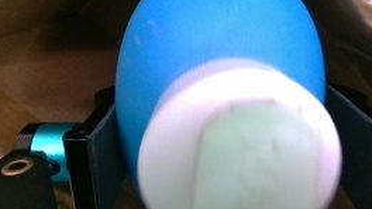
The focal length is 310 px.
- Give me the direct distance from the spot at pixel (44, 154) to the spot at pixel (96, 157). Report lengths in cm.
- 1.1 centimetres
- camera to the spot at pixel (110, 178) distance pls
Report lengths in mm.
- 80 millimetres
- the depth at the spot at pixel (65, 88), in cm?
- 12.8 centimetres
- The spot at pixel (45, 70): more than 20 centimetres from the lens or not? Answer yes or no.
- No
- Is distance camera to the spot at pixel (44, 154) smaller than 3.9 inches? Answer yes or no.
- Yes
